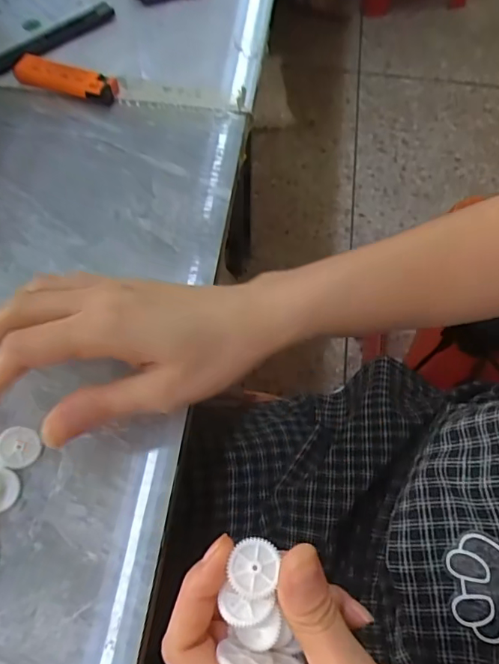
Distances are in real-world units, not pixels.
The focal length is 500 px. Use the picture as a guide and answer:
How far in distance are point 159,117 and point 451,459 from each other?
326 mm

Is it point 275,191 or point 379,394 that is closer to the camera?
point 379,394

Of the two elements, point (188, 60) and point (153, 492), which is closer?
point (153, 492)

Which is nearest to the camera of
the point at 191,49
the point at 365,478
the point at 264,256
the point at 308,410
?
the point at 365,478

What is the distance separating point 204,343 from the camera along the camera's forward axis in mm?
241

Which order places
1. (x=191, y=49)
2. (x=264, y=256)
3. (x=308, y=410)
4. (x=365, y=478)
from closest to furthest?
(x=365, y=478) → (x=308, y=410) → (x=191, y=49) → (x=264, y=256)

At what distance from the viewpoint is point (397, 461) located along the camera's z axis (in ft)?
1.187

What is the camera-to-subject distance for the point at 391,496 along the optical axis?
0.355 m

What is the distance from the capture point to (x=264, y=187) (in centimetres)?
140.1

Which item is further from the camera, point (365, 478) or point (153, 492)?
point (365, 478)

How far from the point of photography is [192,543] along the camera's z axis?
33.9cm

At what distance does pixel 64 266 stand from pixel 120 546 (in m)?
0.180

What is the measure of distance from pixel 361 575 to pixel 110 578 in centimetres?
17.6

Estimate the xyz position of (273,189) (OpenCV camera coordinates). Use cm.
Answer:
(6.6, -39.9, 140.3)

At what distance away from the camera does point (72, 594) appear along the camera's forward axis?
0.241m

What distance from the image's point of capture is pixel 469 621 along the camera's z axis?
241 millimetres

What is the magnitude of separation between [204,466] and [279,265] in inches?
38.68

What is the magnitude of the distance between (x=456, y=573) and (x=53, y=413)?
0.696 ft

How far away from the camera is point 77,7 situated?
1.498 ft

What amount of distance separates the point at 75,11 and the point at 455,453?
481mm

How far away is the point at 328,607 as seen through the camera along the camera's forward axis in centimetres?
19.1

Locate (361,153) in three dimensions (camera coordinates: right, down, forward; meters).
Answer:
(0.338, -0.538, 1.507)

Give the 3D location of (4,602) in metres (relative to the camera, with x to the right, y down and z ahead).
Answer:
(-0.116, 0.129, 0.239)
